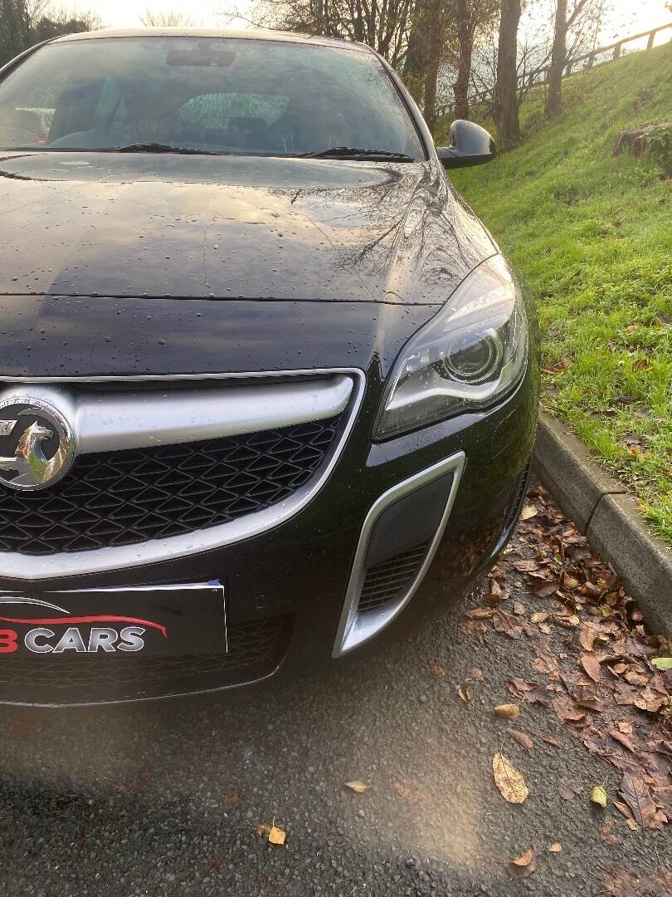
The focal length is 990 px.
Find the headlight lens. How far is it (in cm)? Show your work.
Location: (460, 355)
Edges: (388, 437), (517, 286)
Size in the image = √((517 - 388)² + (437 - 286)²) = 199 px
Actual size ≈ 39.5 cm
Distance from the camera = focal length · actual size / size in the image = 990 · 39.5 / 199 = 196.5 cm
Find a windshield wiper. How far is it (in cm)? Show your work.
Location: (357, 154)
Edges: (300, 154), (416, 159)
Size in the image = √((416 - 300)² + (159 - 154)²) = 116 px
Actual size ≈ 34.5 cm
Distance from the camera = focal length · actual size / size in the image = 990 · 34.5 / 116 = 294.4 cm
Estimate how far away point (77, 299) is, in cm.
184.4
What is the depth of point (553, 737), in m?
2.25
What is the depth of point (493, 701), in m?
2.33
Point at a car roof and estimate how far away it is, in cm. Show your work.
Location: (222, 32)
Edges: (53, 41), (372, 51)
Size in the image = √((372 - 53)² + (51 - 41)²) = 319 px
Actual size ≈ 111.2 cm
Distance from the camera = focal length · actual size / size in the image = 990 · 111.2 / 319 = 345.1 cm
